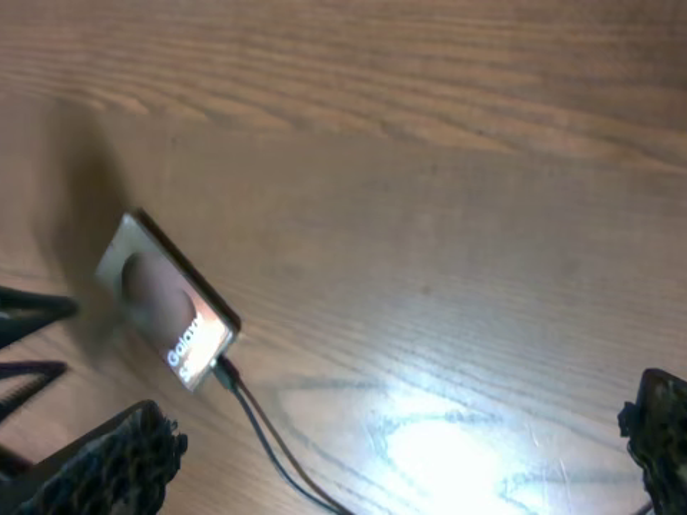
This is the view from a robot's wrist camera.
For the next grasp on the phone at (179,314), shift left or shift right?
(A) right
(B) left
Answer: (B)
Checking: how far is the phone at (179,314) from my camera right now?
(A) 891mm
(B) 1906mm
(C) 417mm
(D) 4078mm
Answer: (C)
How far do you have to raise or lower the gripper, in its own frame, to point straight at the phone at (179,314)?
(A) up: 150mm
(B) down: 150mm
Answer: (B)
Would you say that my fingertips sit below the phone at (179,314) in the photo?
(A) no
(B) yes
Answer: (B)
